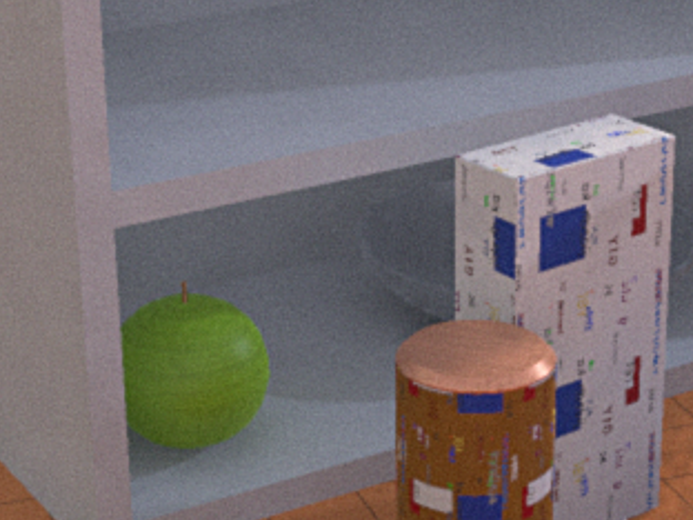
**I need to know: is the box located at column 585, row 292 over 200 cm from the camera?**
no

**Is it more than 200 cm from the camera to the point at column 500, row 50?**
no

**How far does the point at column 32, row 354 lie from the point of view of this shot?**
93.8 cm

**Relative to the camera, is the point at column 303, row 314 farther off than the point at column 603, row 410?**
yes

